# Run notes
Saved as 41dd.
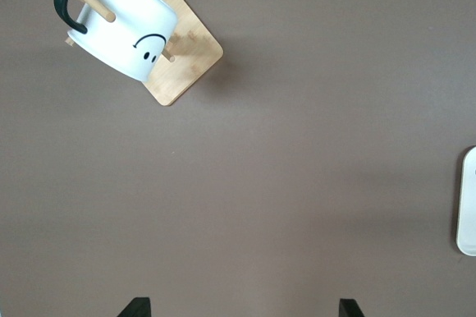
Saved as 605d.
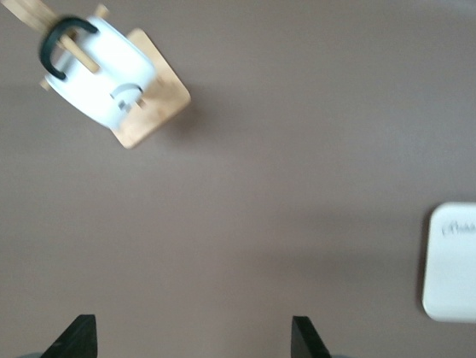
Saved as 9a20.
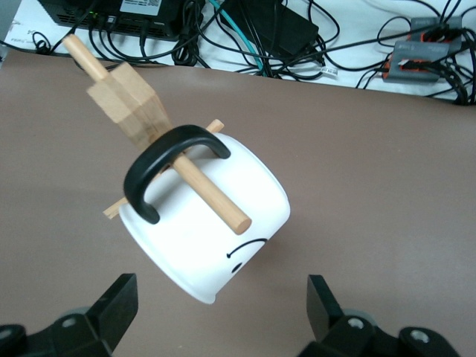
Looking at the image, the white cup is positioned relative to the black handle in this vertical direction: down.
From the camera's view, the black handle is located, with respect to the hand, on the left.
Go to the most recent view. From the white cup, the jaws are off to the right as seen in the photo.
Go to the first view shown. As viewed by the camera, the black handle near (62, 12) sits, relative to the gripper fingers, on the left.
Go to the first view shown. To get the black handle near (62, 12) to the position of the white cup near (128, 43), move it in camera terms 5.1 cm right, 1.7 cm down and 3.1 cm forward.
